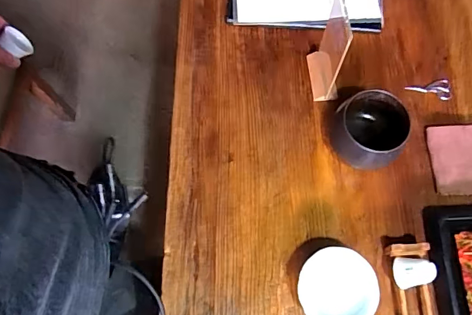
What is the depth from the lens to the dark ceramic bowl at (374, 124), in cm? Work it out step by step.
Edges: (328, 130), (410, 130)
Real size parallel to the image plane ≈ 14.8 cm
Apparent size = 410 - 328 = 82 px
Focal length ≈ 410 px
Distance from the camera = focal length * real size / apparent size = 410 * 14.8 / 82 = 74.0 cm
